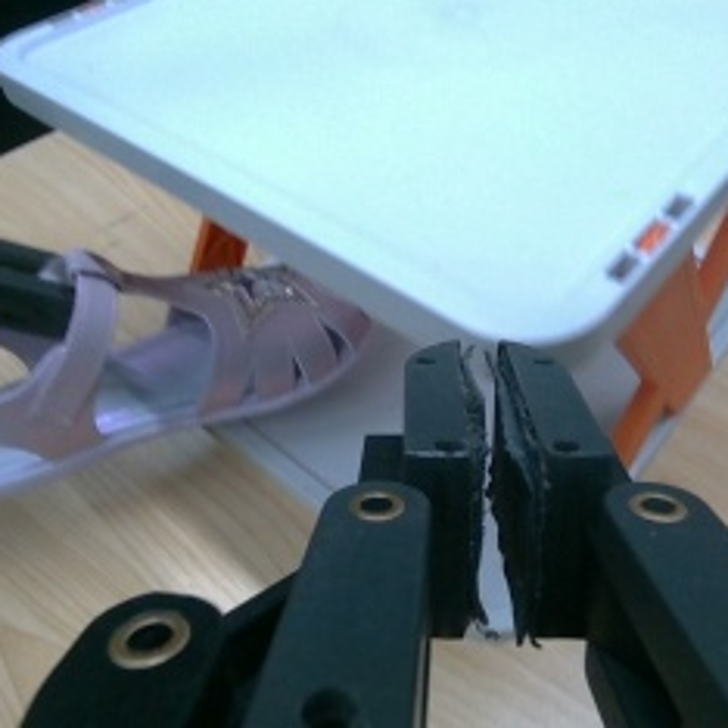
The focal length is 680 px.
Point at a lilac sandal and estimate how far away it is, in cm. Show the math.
Location: (259, 340)
Edges: (114, 270), (163, 431)
Span in the image = √((163 - 114)² + (431 - 270)²) = 168 px
True span ≈ 6.8 cm
Distance from the camera = focal length × true span / span in the image = 680 × 6.8 / 168 = 27.5 cm
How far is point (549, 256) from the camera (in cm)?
15.3
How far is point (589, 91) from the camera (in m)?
0.20
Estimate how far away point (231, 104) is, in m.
0.21
